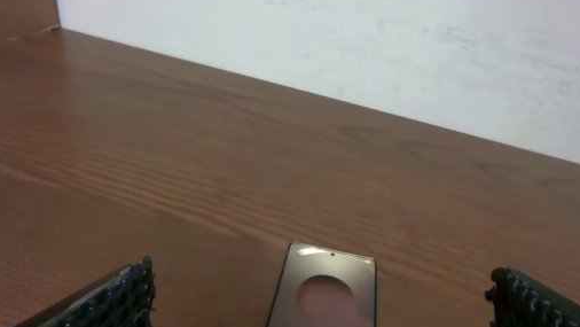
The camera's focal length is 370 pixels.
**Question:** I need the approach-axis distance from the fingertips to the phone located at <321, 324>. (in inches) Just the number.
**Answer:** 4.6

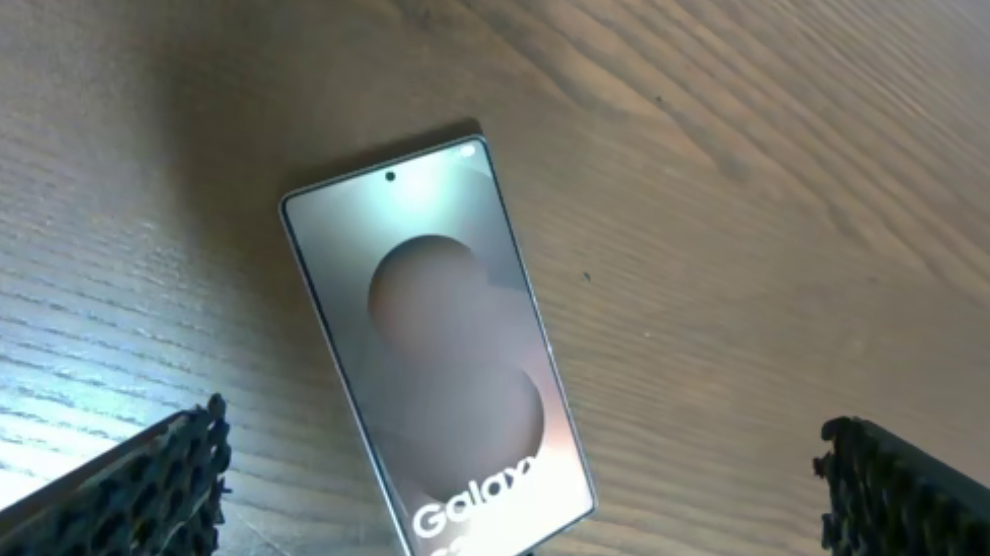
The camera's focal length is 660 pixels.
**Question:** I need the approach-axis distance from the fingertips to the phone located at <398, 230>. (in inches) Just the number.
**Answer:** 5.4

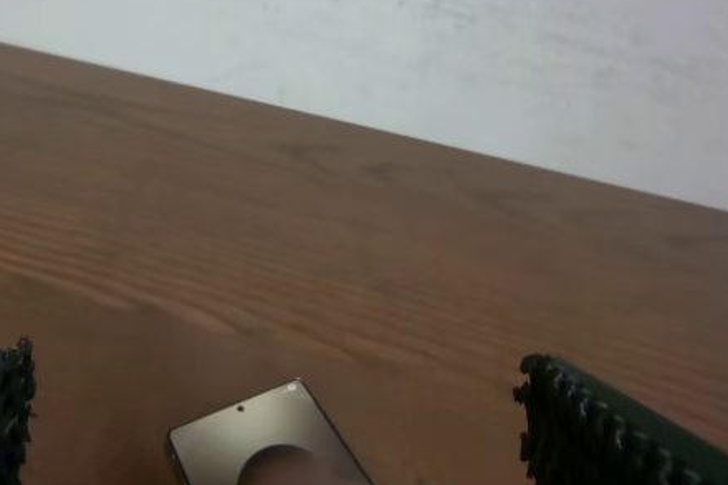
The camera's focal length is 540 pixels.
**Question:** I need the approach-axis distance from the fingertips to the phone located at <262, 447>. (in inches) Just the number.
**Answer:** 4.0

